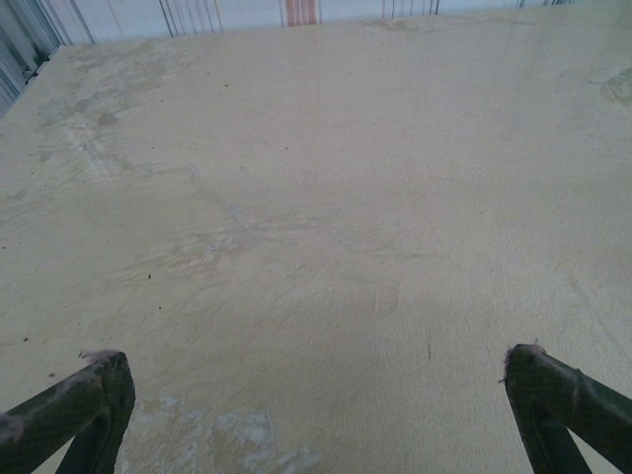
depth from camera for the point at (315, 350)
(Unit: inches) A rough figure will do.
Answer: 7 inches
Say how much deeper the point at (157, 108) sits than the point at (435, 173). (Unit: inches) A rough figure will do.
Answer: 3 inches
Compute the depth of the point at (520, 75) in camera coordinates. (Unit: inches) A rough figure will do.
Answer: 11 inches
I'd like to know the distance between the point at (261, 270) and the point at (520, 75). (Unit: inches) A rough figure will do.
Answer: 10 inches
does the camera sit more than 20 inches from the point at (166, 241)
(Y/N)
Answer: N
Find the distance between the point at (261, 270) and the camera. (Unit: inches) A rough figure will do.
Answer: 8 inches
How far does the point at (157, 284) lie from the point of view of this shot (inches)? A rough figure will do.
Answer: 8 inches
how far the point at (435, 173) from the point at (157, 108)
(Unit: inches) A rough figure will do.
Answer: 8 inches
